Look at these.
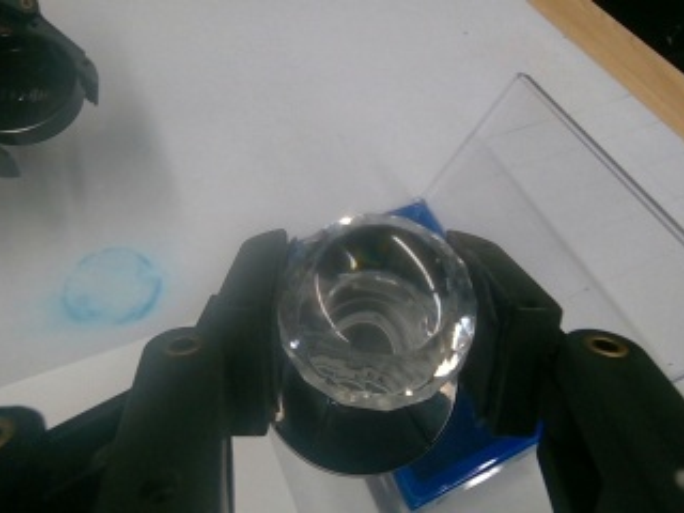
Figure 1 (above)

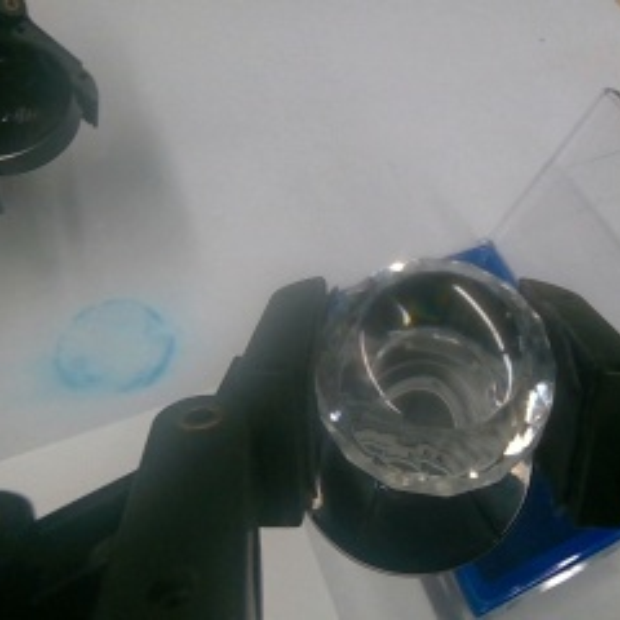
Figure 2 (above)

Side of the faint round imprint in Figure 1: left.
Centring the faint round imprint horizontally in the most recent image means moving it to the right.
